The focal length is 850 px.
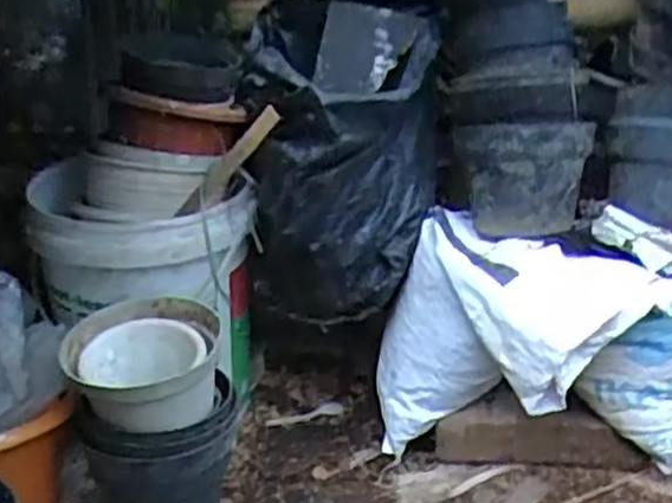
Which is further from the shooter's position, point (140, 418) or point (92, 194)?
point (92, 194)

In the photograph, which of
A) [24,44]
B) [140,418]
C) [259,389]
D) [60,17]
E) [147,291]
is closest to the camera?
[140,418]

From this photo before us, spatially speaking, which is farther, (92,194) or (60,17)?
(60,17)

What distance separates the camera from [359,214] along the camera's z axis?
1085mm

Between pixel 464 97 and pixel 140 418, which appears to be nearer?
pixel 140 418

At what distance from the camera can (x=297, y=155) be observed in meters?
1.03

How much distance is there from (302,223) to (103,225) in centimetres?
24.3

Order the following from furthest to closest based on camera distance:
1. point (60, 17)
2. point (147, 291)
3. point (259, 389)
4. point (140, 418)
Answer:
point (60, 17)
point (259, 389)
point (147, 291)
point (140, 418)

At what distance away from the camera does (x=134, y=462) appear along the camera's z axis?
0.90 metres

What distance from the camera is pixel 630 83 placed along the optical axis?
1.14 meters

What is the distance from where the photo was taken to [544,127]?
1.08 m

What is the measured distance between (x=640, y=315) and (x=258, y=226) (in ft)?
1.55

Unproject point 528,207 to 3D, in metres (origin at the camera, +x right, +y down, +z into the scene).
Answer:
(0.247, -0.056, 1.095)

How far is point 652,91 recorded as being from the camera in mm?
1100

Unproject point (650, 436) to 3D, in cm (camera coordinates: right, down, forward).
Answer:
(39.9, 23.4, 107.7)

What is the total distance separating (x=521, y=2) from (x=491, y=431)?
0.55 meters

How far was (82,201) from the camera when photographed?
3.475 ft

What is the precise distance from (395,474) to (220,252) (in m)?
0.38

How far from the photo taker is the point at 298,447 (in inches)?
47.95

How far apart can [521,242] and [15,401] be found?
0.64m

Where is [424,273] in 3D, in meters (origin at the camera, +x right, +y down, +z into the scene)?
(0.117, 0.030, 1.131)

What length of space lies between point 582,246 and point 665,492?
0.33 meters

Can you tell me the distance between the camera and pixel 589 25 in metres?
1.16
